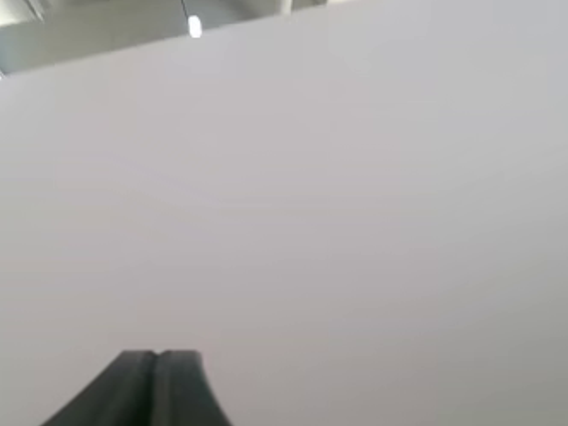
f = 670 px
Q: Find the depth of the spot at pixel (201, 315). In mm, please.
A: 499
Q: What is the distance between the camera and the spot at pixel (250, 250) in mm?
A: 511
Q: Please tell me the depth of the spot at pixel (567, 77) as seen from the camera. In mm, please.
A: 555
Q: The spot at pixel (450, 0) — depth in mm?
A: 563
